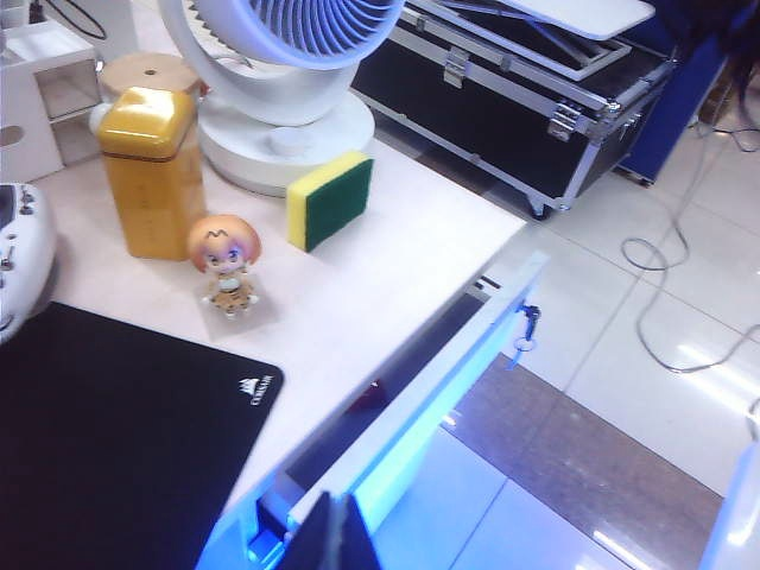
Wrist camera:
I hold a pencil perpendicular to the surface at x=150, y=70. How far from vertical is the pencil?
~1 deg
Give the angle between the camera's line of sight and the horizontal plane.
~46 deg
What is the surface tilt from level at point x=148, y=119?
~2 deg
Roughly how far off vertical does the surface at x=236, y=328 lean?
~90 deg
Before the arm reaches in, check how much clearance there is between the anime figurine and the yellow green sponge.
~3.1 inches
